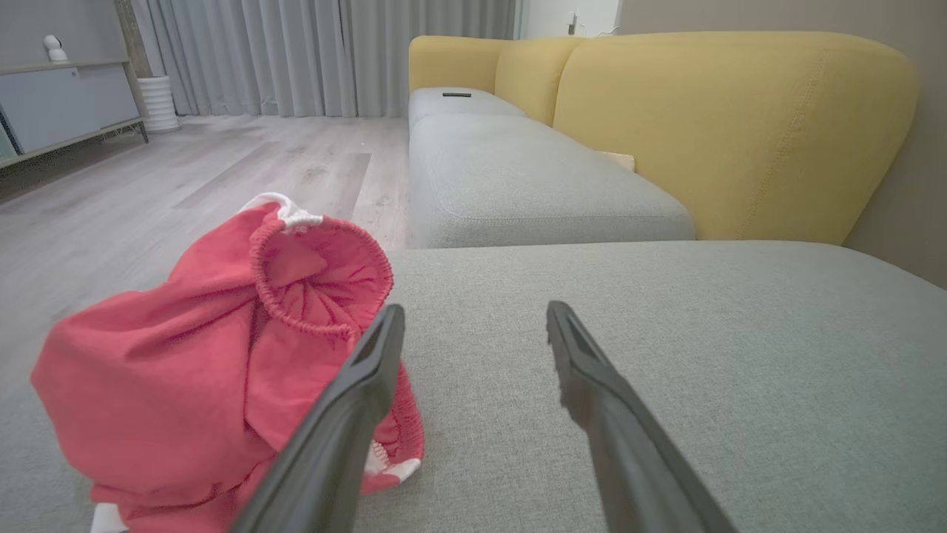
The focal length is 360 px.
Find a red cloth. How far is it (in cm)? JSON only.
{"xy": [182, 374], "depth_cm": 14.7}
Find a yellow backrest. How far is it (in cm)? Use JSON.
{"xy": [757, 117], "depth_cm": 64.9}
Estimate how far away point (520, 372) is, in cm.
27.6
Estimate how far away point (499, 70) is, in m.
2.47
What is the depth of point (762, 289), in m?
0.40
